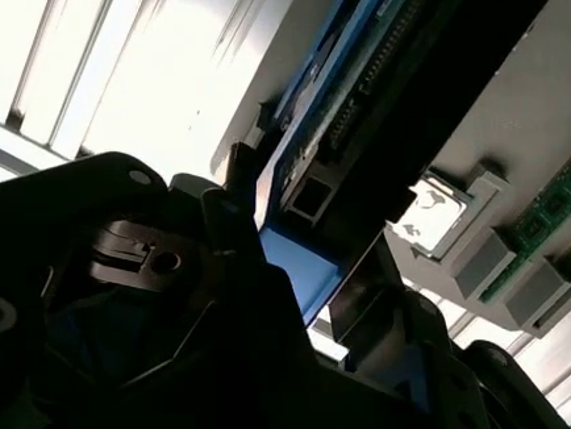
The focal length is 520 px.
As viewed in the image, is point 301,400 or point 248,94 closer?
point 301,400

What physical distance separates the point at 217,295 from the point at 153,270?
0.020 metres

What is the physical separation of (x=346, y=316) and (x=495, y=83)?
16.6cm

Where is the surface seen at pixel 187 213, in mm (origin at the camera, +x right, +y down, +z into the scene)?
(-21, 0, 113)

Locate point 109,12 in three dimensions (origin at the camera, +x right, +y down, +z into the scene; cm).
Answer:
(-8.3, -9.6, 24.6)

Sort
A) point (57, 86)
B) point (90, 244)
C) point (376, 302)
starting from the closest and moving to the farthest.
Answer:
point (90, 244) < point (376, 302) < point (57, 86)

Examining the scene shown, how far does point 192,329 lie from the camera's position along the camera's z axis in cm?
9.6

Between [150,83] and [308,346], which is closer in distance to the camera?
[308,346]

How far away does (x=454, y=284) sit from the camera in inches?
11.59

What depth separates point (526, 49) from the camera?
0.244m

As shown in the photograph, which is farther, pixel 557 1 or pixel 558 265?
pixel 558 265

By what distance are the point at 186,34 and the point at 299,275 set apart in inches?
6.85

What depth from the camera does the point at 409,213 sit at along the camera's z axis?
0.885ft

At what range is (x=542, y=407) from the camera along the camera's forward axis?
108 millimetres

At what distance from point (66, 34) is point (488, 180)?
21.7 centimetres

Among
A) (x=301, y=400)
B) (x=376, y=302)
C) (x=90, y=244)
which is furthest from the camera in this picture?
(x=376, y=302)

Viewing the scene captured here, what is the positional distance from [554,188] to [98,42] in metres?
0.235

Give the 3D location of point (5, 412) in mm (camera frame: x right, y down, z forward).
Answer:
(-36, 26, 64)

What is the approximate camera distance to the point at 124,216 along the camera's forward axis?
0.325 ft

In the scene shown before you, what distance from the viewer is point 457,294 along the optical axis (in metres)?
0.298

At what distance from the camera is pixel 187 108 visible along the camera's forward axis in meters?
0.266

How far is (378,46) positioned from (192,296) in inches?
2.47

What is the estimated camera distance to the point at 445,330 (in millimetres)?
117
